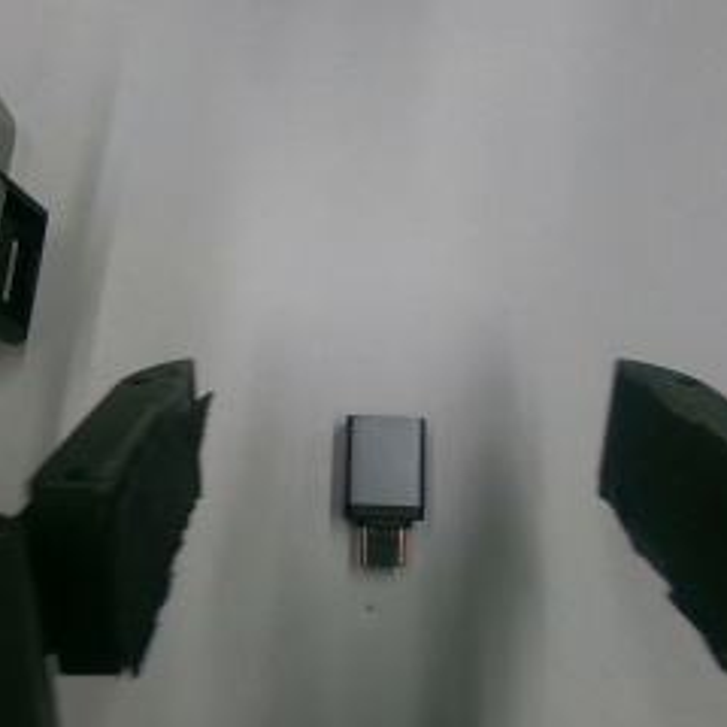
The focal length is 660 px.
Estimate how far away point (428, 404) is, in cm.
12.9
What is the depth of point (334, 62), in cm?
14.9
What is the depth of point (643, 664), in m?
0.118
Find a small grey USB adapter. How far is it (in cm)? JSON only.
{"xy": [383, 437], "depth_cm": 11.8}
